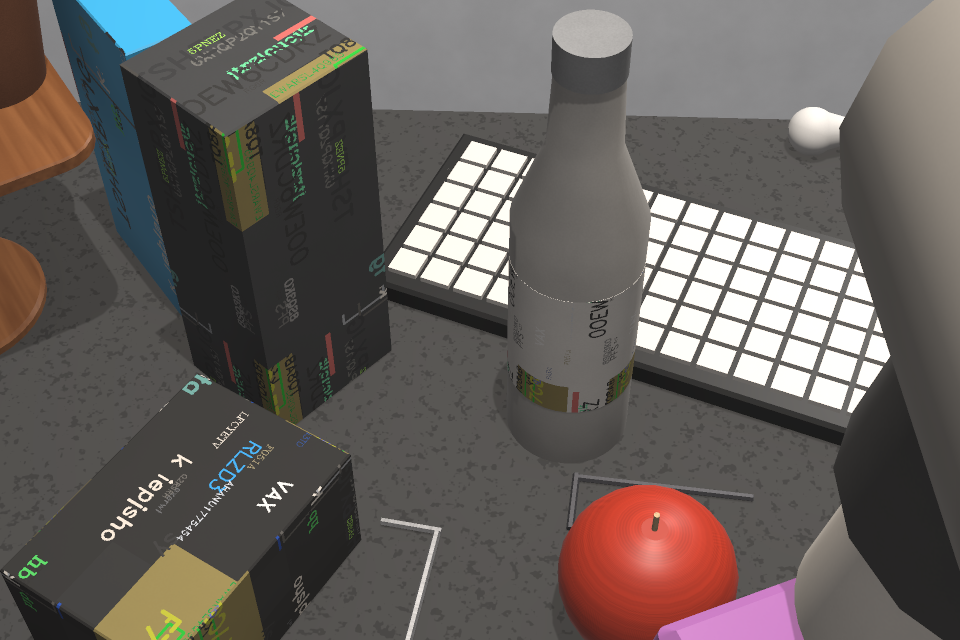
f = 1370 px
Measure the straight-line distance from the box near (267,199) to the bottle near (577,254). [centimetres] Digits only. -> 13.1
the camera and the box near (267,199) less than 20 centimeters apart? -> No
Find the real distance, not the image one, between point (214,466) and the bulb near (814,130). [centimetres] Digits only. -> 41.0
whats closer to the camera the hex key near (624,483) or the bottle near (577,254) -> bottle
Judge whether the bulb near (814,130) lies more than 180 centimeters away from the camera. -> No
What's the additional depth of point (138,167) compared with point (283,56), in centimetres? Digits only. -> 9.6
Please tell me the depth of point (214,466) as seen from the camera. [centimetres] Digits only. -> 58.1
